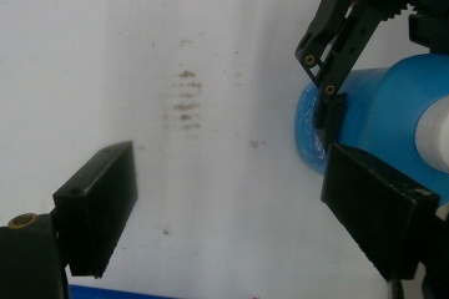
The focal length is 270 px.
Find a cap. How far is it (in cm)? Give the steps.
Position in the image: (447, 136)
Endpoints: (441, 99), (441, 170)
Apparent size = 170 - 99 = 71 px
Actual size ≈ 2.8 cm
Distance from the camera = focal length · actual size / apparent size = 270 · 2.8 / 71 = 10.6 cm
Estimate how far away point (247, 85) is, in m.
0.282
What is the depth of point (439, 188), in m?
0.109
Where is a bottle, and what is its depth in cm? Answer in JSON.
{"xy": [399, 125], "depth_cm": 11.8}
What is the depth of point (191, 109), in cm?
29.1
